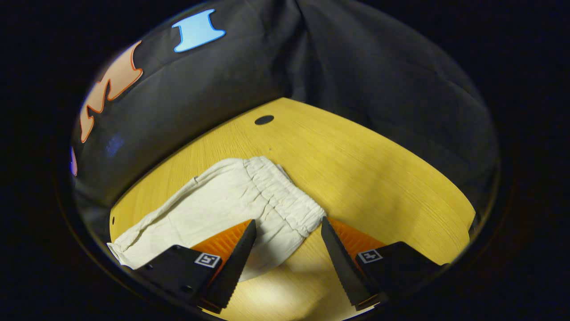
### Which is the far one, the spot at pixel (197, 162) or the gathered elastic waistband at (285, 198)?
spot at pixel (197, 162)

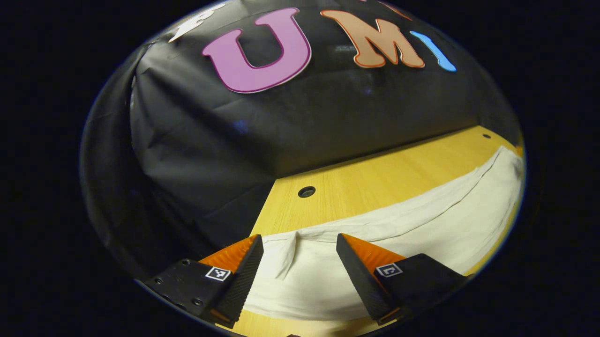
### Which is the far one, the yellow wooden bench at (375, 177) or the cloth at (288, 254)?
yellow wooden bench

